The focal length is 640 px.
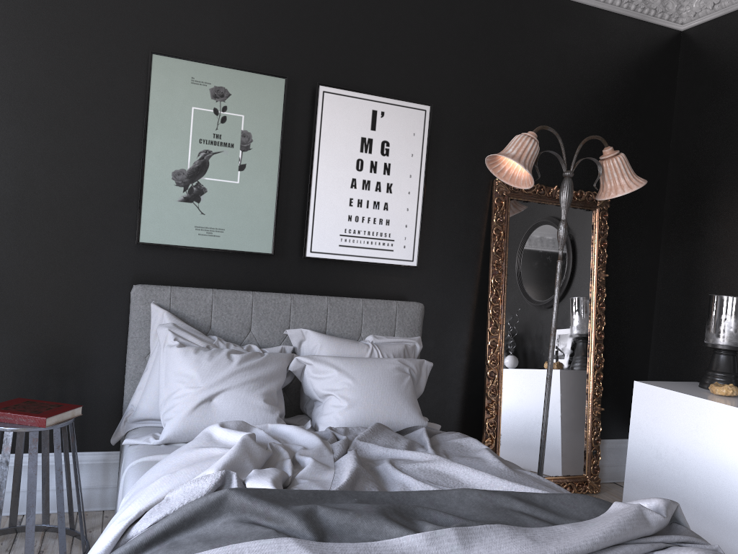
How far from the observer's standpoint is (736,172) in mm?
4430

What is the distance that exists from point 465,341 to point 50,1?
126 inches

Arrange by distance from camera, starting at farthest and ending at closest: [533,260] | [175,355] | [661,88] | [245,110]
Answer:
[661,88] → [533,260] → [245,110] → [175,355]

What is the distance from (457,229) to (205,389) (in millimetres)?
2085

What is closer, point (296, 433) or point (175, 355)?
point (296, 433)

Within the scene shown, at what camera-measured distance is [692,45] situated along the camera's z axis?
15.9ft

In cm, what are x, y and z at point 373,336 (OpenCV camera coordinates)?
(3, 29, 398)

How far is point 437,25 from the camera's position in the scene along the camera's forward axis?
4221 mm

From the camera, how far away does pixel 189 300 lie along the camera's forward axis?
361 cm

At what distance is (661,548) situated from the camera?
2.04 metres

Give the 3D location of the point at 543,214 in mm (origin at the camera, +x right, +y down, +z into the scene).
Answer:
(1241, -536, 4558)

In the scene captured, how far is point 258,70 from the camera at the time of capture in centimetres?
382

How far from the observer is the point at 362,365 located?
3.50m

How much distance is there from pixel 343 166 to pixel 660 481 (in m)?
2.82

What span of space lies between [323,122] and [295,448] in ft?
6.94

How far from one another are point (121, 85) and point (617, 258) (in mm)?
3637

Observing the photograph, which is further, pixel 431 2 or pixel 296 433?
pixel 431 2

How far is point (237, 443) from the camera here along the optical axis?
235 cm

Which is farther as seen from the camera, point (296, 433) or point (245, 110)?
point (245, 110)

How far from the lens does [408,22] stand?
13.6 feet

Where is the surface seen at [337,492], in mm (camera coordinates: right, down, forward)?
(-102, 656, 2072)

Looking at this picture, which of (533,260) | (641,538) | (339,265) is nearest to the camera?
(641,538)

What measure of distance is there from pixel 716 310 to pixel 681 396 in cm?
66
